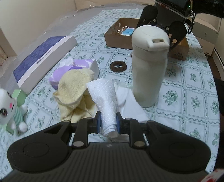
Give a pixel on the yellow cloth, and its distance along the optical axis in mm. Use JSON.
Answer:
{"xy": [75, 91], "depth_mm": 219}

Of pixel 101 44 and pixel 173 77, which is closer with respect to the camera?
pixel 173 77

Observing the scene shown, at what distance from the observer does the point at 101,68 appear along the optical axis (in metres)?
0.356

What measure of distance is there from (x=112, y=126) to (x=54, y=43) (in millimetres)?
522

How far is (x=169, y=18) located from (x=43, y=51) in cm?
54.2

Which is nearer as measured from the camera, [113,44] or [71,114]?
[71,114]

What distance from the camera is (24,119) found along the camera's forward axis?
282 millimetres

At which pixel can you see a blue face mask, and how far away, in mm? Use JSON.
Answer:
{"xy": [128, 31], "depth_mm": 470}

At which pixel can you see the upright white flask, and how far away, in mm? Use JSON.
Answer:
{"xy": [150, 67], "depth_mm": 150}

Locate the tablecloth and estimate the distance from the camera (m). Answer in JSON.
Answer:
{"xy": [189, 87], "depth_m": 0.249}

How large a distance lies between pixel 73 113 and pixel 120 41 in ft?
1.011

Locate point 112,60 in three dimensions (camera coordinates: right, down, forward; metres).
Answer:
(0.013, -0.103, 0.370)

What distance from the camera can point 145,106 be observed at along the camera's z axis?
0.243 m

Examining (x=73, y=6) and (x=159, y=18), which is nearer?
(x=159, y=18)

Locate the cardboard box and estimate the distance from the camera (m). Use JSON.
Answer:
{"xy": [116, 40], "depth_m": 0.383}

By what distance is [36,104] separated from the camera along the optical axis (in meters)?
0.315

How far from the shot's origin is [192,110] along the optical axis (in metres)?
0.208

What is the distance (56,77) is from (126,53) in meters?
0.266

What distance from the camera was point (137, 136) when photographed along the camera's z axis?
7.0 centimetres

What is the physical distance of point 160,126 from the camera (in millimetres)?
80

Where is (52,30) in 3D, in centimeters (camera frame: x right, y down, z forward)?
(-58.4, -59.2, 82.9)

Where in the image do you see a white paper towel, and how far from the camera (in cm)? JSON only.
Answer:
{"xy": [104, 95], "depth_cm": 16.2}

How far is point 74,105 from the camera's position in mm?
216
